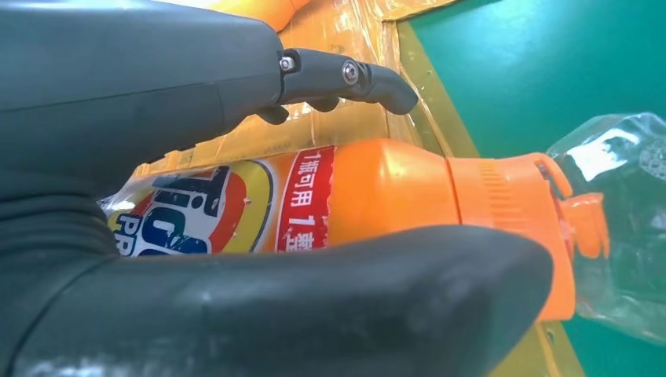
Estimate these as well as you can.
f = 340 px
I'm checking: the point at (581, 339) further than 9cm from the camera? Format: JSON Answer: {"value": true}
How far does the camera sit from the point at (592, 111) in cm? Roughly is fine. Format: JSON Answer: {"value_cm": 17}
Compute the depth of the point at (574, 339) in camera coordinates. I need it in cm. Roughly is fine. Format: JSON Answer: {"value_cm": 12}
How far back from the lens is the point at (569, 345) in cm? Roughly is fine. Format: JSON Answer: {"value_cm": 12}
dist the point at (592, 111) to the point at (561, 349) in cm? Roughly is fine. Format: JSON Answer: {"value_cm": 12}
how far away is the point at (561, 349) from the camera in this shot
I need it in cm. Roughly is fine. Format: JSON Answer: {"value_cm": 12}
